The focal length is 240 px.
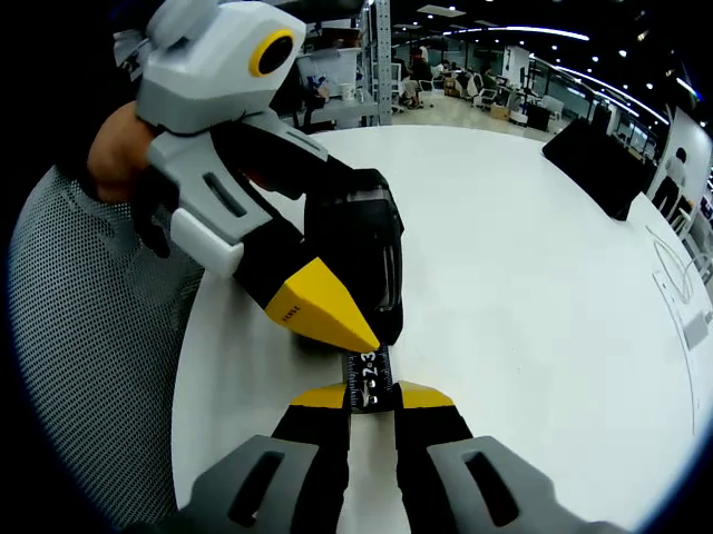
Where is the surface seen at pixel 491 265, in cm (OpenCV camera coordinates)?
(10.5, -0.6, 17.7)

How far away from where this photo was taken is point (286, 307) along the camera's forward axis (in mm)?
87

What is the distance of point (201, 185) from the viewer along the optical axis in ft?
0.238

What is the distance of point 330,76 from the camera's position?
31.28 inches

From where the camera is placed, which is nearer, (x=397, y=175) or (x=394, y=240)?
(x=394, y=240)

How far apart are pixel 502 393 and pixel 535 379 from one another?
0.092 ft

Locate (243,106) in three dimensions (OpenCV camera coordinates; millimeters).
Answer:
(-67, -92, 93)

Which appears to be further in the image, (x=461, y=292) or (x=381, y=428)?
(x=461, y=292)

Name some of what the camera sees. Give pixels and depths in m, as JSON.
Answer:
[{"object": "blade", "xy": [367, 366], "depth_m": 0.118}, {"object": "tape measure", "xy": [358, 247], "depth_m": 0.098}]

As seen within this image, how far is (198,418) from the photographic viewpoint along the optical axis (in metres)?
0.107

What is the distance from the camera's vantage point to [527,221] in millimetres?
212

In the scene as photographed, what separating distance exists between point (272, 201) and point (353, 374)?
22.0 cm

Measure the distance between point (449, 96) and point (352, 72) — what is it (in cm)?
462.1

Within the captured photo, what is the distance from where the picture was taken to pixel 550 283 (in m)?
0.161

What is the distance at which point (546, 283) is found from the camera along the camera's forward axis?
0.530ft

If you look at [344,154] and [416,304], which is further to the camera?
[344,154]

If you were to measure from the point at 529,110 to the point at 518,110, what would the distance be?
26.9 cm

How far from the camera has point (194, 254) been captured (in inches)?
2.94
